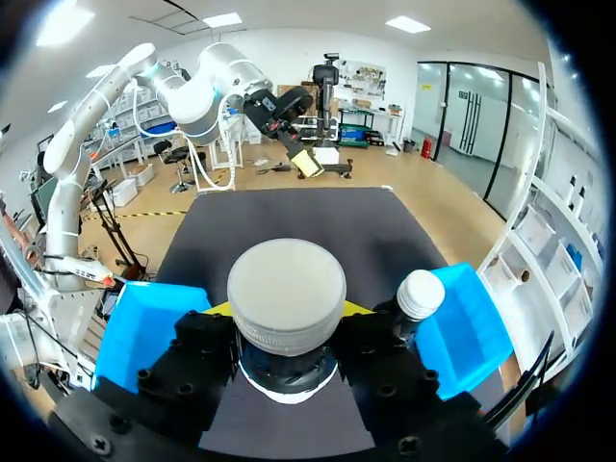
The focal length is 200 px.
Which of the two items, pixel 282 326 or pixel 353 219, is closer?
pixel 282 326

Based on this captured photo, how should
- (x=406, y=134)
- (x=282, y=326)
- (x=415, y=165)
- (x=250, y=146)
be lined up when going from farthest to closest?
1. (x=406, y=134)
2. (x=250, y=146)
3. (x=415, y=165)
4. (x=282, y=326)

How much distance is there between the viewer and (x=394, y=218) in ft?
1.79

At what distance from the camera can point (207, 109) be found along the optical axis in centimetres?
33.5

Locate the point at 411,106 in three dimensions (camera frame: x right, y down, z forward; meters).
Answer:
(2.637, -2.750, 3.554)

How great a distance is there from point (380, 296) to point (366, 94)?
14.503 feet

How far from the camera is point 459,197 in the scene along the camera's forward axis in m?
2.20

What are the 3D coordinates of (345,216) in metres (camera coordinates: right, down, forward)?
(0.132, -0.026, 0.550)

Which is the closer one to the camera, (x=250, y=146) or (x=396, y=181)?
(x=396, y=181)

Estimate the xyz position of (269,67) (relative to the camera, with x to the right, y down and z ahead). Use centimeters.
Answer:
(-53.2, -300.9, 300.0)

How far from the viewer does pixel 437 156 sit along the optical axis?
127.21 inches

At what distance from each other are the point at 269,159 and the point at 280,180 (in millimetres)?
741

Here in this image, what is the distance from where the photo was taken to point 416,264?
410 mm

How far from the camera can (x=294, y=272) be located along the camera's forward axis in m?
0.08

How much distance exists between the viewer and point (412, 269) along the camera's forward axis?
40.0 cm

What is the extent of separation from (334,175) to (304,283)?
2542mm

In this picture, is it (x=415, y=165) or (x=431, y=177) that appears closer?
(x=431, y=177)

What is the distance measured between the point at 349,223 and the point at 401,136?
4.61 m

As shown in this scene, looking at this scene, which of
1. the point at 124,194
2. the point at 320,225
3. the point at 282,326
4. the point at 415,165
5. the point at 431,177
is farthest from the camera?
the point at 415,165

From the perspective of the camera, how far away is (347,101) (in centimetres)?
352.5

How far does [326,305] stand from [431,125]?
4.74 m

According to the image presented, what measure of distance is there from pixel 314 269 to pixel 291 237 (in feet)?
1.31

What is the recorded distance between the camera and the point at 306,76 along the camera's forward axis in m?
3.18
